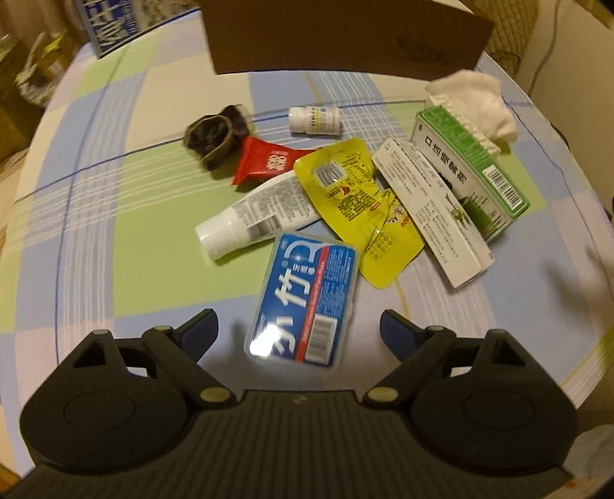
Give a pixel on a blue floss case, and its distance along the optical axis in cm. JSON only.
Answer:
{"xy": [307, 299], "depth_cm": 16.0}

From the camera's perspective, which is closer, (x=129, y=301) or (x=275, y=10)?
(x=129, y=301)

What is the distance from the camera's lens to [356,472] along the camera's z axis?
3.8 centimetres

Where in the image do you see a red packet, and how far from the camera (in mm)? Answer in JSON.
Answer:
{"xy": [268, 161], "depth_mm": 221}

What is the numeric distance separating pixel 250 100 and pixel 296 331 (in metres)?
0.25

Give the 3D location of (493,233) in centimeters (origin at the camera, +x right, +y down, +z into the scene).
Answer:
(15.1, -0.9, 18.8)

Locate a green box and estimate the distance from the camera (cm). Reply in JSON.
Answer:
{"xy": [472, 169], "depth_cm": 18.0}

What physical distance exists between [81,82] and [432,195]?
1.793 ft

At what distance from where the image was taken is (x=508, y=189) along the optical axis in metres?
0.17

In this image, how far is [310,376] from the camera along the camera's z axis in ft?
0.59

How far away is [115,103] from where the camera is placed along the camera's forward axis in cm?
29.1

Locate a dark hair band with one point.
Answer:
(211, 134)

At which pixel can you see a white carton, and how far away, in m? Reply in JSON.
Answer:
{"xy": [429, 214], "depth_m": 0.192}

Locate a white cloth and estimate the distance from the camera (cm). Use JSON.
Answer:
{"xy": [476, 100], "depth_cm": 23.0}

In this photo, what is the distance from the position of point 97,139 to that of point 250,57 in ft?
0.69

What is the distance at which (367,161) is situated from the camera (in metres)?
0.23

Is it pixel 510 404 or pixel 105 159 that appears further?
pixel 105 159

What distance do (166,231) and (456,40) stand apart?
1.246 feet

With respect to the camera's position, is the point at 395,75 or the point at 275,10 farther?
the point at 395,75

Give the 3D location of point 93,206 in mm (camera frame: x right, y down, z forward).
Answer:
(-207, -38, 230)

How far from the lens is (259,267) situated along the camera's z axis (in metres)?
0.21

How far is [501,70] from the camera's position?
0.35 metres

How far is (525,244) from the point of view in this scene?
0.717 feet
